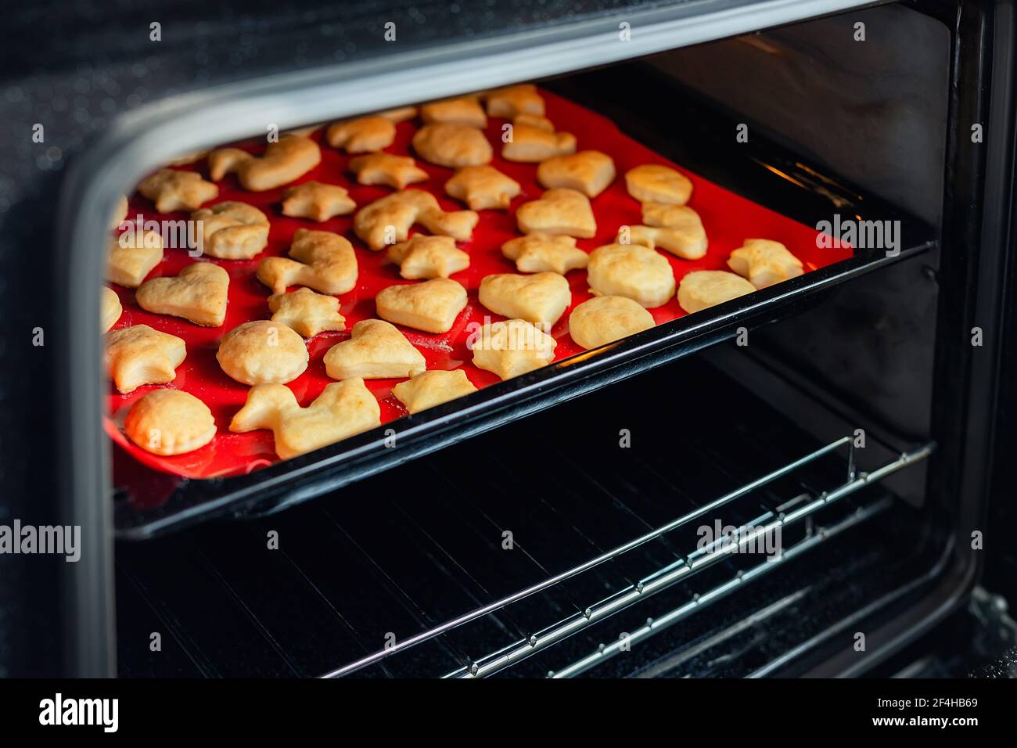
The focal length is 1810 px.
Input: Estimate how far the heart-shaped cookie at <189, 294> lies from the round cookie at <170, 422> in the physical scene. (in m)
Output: 0.103 m
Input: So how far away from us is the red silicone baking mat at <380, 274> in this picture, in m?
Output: 0.881 m
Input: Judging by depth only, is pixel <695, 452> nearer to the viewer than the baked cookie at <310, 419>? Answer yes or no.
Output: No
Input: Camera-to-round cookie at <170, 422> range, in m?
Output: 0.739 m
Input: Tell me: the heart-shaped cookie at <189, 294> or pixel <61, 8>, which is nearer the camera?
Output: Pixel <61, 8>
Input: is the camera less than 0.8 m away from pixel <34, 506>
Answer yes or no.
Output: Yes
